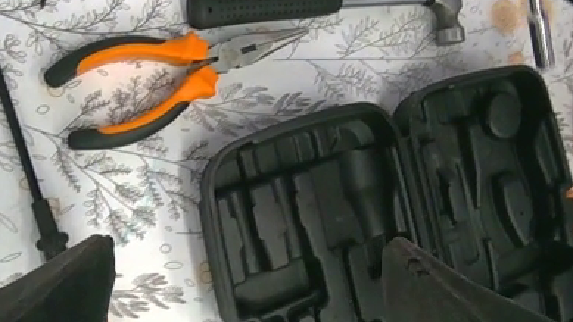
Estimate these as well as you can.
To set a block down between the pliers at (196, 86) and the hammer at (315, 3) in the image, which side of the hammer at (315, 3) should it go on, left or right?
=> left
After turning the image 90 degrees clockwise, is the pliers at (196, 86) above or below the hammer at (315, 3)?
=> above
